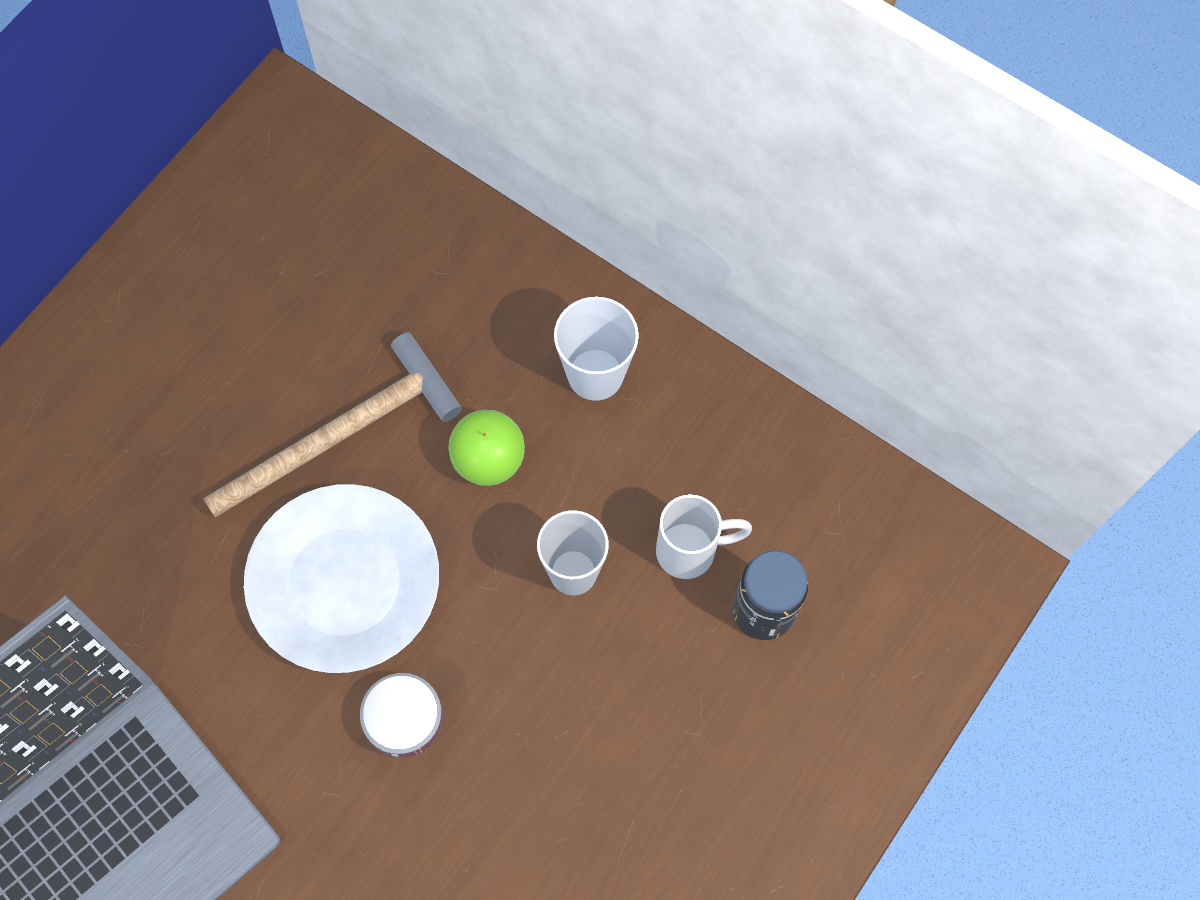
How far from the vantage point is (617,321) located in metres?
1.789

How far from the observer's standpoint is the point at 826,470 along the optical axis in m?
1.817

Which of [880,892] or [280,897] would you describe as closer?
[280,897]

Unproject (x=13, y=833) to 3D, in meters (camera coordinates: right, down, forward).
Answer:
(-0.604, 0.395, 1.661)

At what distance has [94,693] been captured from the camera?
1658 millimetres

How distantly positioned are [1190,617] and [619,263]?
1.099 m

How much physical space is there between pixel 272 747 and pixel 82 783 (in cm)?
19.7

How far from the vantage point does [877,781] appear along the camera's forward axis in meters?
1.700

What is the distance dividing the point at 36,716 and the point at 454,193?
76.3 centimetres

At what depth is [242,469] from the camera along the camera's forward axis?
1.811 m

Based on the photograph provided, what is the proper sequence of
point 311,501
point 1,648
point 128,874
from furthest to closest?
point 311,501 → point 128,874 → point 1,648

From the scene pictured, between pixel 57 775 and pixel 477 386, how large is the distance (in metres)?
0.615

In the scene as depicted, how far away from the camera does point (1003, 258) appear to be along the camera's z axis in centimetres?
150.3

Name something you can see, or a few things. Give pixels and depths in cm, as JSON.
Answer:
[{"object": "jar", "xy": [770, 595], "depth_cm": 163.6}, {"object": "cup", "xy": [572, 550], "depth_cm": 177.6}]

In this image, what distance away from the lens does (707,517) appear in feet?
5.701

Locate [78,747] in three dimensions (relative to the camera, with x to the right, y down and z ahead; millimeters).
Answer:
(-547, 312, 1692)

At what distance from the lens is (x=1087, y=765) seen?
7.896 ft

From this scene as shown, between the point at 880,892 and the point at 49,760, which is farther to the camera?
the point at 880,892
